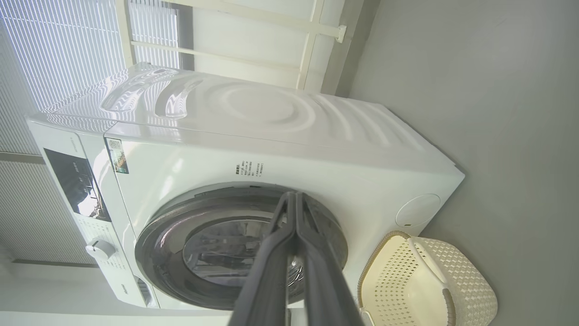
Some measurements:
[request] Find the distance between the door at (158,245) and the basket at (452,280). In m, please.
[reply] 0.587 m.
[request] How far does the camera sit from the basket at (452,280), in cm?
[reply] 40.8 cm.
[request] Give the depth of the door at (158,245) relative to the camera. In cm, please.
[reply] 46.2 cm.
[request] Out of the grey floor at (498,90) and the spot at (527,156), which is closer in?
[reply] The spot at (527,156).
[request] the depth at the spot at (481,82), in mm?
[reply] 475 mm.
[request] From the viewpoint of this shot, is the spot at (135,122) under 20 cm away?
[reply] No.
